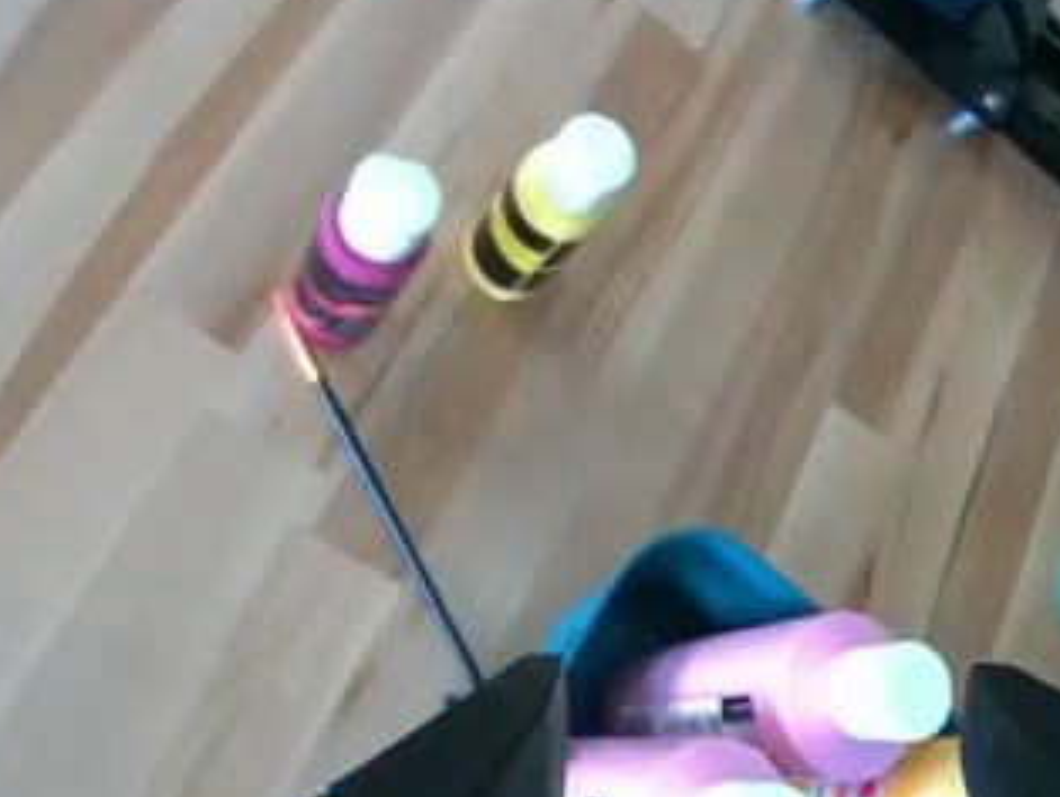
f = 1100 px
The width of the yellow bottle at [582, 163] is 3 centimetres.
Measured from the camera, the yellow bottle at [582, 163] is 36 centimetres away.
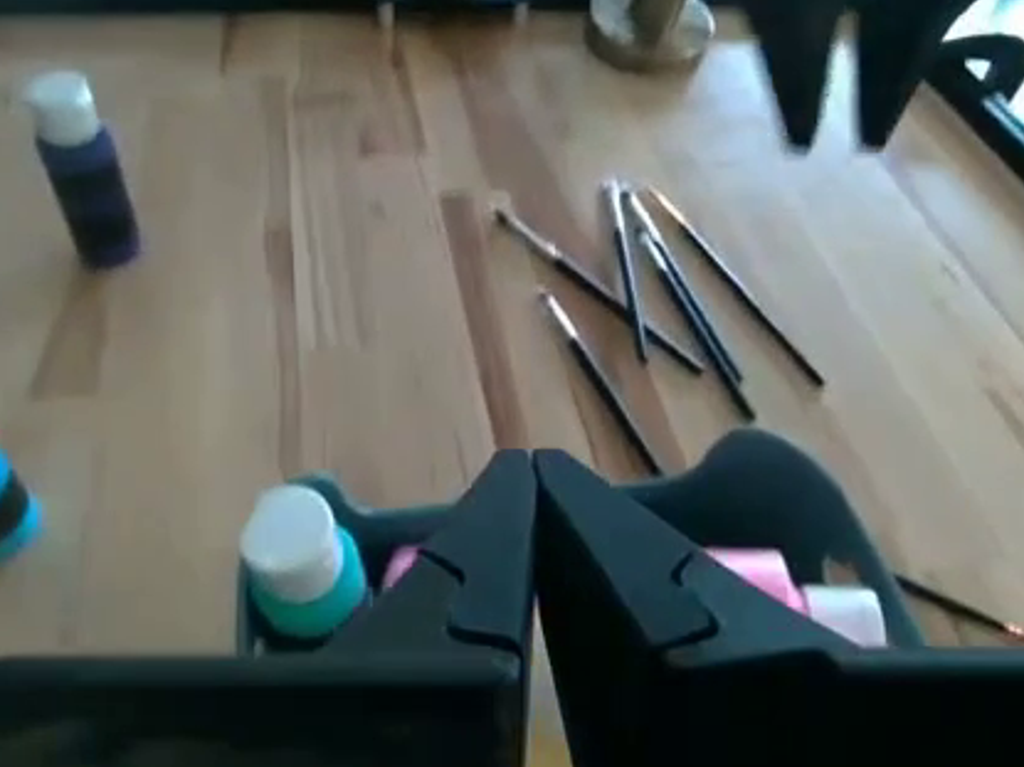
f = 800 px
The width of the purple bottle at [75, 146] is 3 centimetres.
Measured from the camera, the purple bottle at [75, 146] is 37 centimetres away.
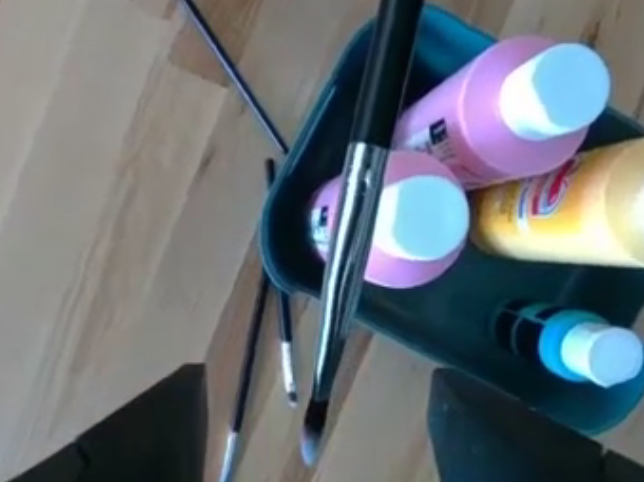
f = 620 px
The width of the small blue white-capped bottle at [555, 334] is 3 centimetres.
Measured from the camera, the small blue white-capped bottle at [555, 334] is 29 centimetres away.
